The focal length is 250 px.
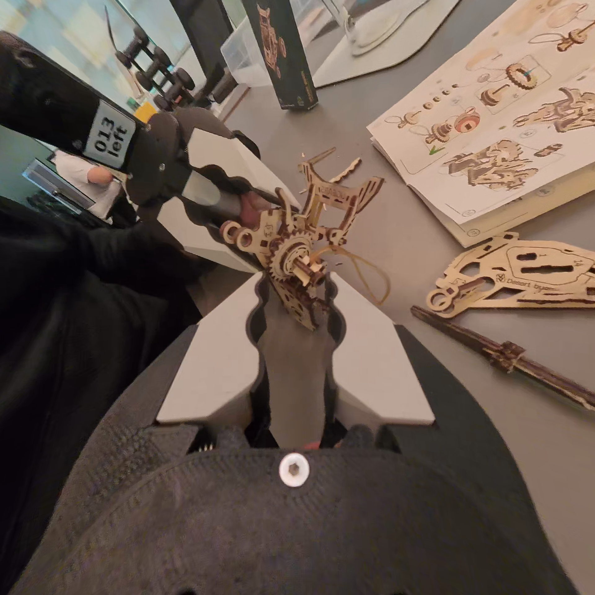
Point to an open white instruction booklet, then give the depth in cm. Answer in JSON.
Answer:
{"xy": [482, 129], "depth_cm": 18.5}

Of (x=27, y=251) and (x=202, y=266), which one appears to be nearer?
(x=27, y=251)

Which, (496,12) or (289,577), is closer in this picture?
(289,577)

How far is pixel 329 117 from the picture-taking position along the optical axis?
349mm

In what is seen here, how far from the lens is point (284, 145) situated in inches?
15.44

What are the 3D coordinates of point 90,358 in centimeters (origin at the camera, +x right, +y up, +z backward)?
(-15.0, -4.4, -18.1)

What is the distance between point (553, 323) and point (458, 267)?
0.051m

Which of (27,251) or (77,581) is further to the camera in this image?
(27,251)

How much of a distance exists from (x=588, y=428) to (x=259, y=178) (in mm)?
189

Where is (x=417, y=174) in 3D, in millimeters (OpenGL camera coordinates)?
(97, 100, -202)

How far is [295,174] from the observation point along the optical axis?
33.1cm

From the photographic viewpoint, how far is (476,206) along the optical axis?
0.144m

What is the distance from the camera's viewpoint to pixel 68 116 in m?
0.157

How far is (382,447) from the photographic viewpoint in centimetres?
6.6

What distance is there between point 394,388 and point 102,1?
226.31 inches

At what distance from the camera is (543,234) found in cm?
13.7

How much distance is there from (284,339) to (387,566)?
0.173m

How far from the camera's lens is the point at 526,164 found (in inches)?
5.67

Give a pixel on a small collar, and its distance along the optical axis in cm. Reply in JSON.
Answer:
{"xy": [505, 354], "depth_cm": 11.6}

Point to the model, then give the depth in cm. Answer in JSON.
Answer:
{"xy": [289, 254], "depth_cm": 13.9}
